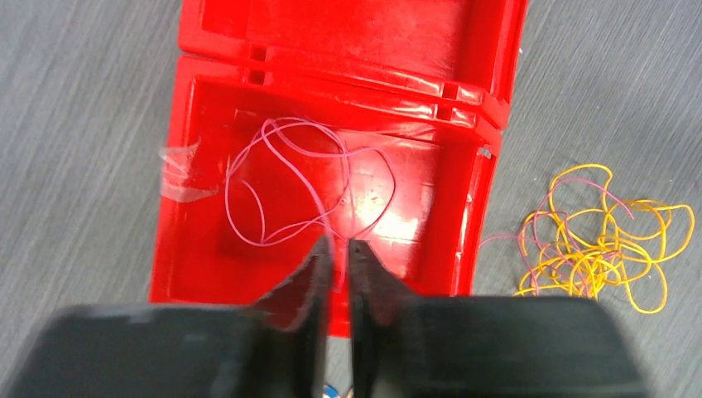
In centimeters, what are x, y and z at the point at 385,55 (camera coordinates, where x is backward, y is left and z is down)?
(-23.8, -2.3, -9.6)

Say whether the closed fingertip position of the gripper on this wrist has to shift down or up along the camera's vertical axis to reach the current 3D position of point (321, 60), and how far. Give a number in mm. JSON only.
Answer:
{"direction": "up", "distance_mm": 81}

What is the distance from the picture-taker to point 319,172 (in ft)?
0.793

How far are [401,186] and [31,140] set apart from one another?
0.783 feet

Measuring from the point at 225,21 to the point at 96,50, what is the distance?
11.4 centimetres

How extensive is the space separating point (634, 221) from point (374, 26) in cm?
24.6

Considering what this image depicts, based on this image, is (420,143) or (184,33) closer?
(184,33)

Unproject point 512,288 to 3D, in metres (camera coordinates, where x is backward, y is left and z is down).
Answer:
(-0.269, -0.122, 0.066)

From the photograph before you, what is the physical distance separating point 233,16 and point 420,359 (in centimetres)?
19.7

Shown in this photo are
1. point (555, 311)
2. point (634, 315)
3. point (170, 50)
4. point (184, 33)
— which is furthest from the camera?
point (634, 315)

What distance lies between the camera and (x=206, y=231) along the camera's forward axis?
19.9 cm

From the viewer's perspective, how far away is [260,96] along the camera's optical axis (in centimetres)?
17.9

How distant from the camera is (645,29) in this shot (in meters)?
0.259

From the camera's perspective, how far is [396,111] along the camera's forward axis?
169 mm

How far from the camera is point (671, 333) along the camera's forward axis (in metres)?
0.288

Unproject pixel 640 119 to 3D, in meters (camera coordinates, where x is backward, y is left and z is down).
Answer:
(-0.266, -0.218, -0.060)

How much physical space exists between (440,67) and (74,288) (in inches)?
11.26

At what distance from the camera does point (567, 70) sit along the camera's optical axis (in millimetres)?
256

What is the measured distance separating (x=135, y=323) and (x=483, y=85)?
0.220 metres

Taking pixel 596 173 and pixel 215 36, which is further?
pixel 596 173

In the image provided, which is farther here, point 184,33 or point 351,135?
point 351,135

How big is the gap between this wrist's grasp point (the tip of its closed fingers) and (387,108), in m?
0.067

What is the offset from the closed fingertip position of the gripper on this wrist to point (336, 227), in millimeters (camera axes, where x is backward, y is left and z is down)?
(-98, 7, 1)

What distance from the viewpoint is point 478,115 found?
0.571 feet

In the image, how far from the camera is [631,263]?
0.910 ft

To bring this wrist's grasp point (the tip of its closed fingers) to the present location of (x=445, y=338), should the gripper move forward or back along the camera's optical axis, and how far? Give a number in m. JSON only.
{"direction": "back", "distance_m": 0.117}

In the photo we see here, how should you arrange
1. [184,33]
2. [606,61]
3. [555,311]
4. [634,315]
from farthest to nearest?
[634,315] → [606,61] → [184,33] → [555,311]
